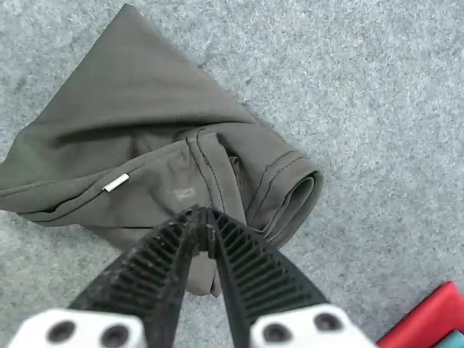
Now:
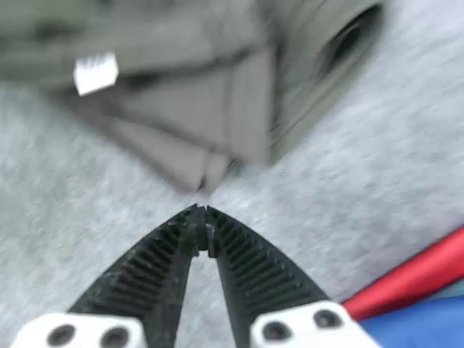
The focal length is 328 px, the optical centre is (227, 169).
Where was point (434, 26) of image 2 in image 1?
[368, 155]
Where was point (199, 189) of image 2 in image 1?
[210, 291]
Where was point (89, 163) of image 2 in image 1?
hidden
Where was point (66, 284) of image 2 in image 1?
out of view
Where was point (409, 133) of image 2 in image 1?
[365, 230]
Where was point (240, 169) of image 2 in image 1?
hidden
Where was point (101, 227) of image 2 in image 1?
hidden
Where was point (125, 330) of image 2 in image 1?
on the gripper
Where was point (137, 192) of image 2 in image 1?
hidden
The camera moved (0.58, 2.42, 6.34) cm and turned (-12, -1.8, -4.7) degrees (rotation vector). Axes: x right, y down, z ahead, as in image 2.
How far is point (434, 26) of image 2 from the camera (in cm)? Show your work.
In image 1: (368, 155)
Lens distortion: small
Corrected for the turn = (368, 155) rotated by (12, 1.8, 4.7) degrees = (388, 97)
Parallax in y = 97 - 26 = 71 px
Pixels from centre = 97 - 169 = -72 px
Depth = (focal length * move down - pixels from centre * move ahead) / parallax = (328 * 2.42 - (-72) * 6.34) / 71 = (793.76 - (-456.48)) / 71 = 1250.24 / 71 = 17.6 cm
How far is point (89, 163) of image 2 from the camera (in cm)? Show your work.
In image 1: hidden, so can't triangulate
Estimated depth ~ 19.2 cm
